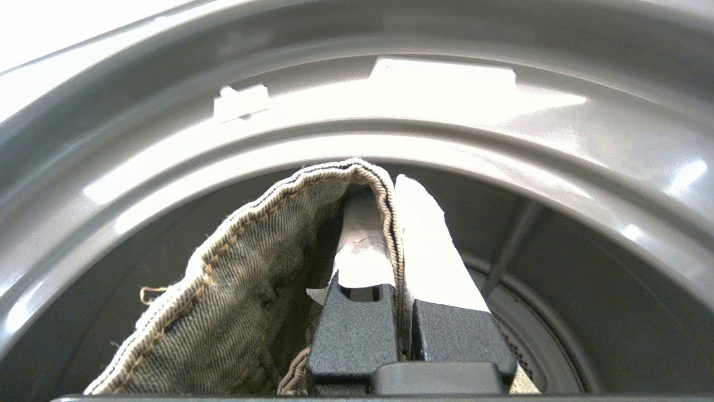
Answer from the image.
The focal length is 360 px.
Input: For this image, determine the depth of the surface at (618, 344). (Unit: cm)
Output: Maybe 54.2 cm.
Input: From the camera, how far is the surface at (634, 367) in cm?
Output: About 53.2 cm.
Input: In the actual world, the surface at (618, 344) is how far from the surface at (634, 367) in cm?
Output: 3.6 cm or so.
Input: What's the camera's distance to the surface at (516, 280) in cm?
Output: Close to 70.0 cm.
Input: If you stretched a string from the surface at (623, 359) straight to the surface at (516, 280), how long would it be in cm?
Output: That's roughly 20.3 cm.
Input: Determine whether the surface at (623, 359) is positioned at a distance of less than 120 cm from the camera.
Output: Yes
